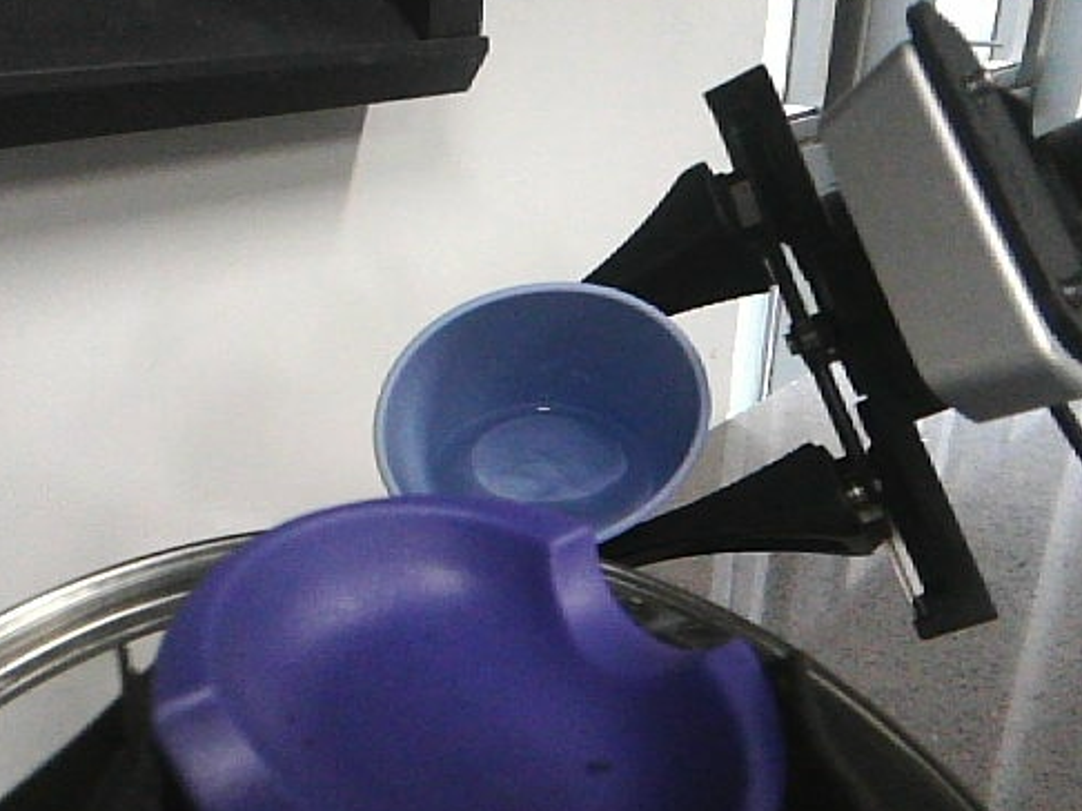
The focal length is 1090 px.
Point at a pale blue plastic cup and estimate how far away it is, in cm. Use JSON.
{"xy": [559, 397], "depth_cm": 32.5}
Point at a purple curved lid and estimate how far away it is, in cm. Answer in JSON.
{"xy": [426, 734], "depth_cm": 10.2}
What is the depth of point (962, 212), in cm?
20.2
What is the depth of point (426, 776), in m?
0.099
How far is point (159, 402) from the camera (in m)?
0.477
